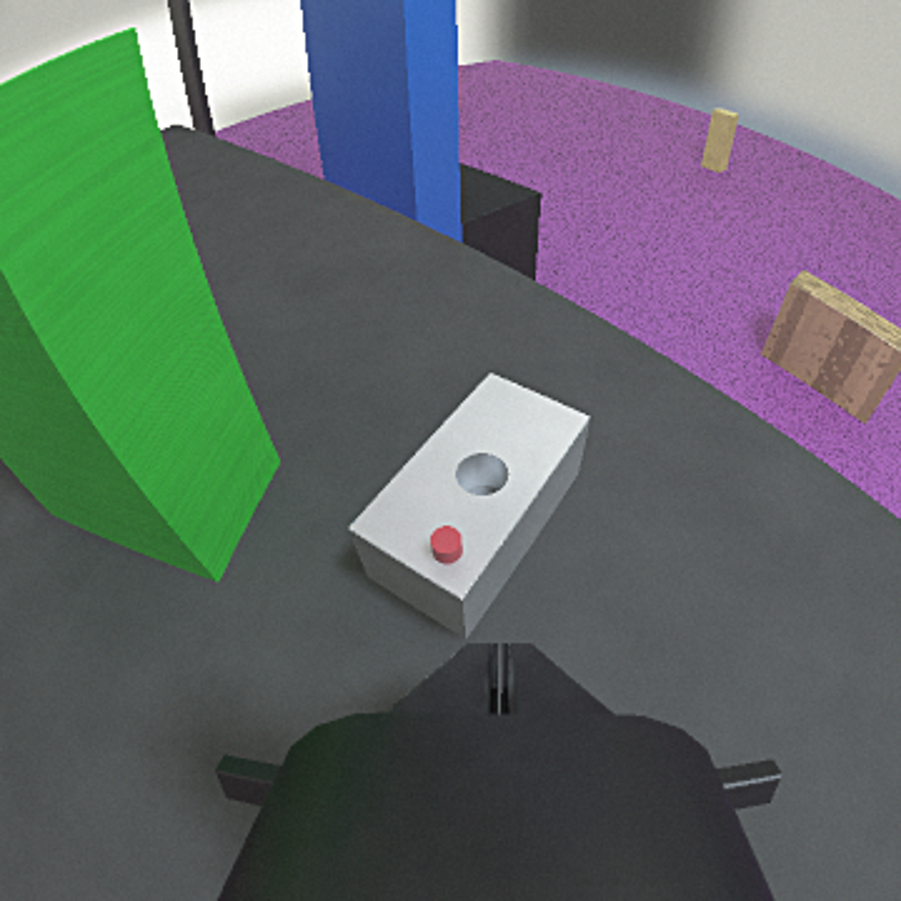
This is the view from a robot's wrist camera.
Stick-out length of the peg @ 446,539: 9 millimeters
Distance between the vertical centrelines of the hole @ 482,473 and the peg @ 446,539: 42 millimeters
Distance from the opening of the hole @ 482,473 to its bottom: 26 millimeters
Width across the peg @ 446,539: 13 millimeters
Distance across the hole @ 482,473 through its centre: 24 millimeters
